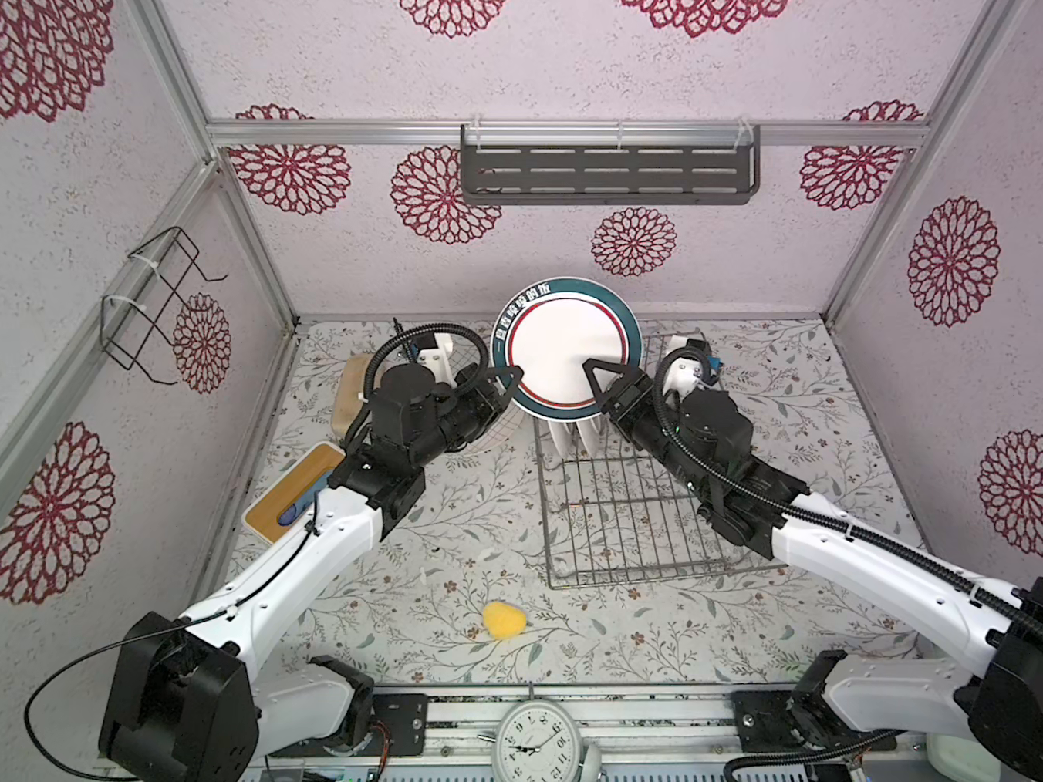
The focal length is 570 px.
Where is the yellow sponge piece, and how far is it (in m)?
(504, 621), 0.828 m
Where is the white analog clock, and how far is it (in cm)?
(537, 742), 71.0 cm
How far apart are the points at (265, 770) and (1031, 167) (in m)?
1.27
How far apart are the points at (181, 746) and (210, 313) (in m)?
0.77
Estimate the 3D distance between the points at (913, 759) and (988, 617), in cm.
47.3
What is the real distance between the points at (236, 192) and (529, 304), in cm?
61.2
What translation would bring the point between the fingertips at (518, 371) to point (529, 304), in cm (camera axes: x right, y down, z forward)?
1.4, -9.1, 1.3
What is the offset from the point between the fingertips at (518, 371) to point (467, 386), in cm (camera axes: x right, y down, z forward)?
-5.9, 1.9, -8.7
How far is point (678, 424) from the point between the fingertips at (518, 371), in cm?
25.9
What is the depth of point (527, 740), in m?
0.71
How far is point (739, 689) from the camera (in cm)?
79.6
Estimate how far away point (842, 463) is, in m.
1.01
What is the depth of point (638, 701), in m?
0.79
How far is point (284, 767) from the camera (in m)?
0.73
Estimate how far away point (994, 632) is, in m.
0.42
